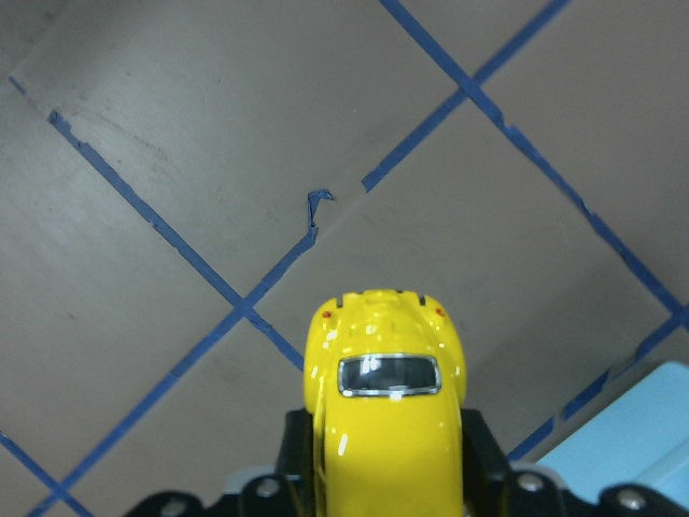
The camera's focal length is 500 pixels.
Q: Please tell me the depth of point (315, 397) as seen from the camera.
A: approximately 15 centimetres
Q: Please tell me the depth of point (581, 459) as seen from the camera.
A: approximately 39 centimetres
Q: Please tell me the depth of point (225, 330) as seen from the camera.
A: approximately 40 centimetres
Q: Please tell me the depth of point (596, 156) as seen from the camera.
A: approximately 36 centimetres
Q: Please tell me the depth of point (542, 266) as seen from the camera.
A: approximately 38 centimetres
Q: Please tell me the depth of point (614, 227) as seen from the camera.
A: approximately 37 centimetres
